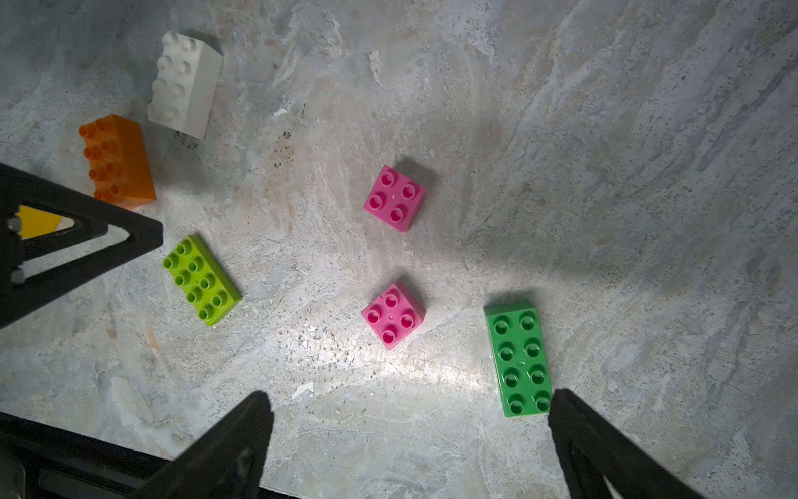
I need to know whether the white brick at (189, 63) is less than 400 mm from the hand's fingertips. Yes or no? yes
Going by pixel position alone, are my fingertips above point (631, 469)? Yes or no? Yes.
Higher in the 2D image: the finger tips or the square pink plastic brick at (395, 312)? In the 2D image, the square pink plastic brick at (395, 312) appears higher than the finger tips.
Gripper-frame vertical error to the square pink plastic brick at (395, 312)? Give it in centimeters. The gripper should go 3.5 cm down.
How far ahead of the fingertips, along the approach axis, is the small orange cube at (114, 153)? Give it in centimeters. Close to 16.0 cm.
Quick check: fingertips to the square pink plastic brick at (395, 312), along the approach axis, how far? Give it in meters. About 0.088 m along the axis.
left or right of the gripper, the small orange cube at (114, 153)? For the small orange cube at (114, 153), it's left.
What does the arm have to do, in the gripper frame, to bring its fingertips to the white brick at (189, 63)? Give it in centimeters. It's 16.1 cm left, 10.8 cm up and 17.6 cm forward.
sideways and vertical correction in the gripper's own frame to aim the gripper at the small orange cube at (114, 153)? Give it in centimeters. You'd move 22.8 cm left and 5.1 cm up.
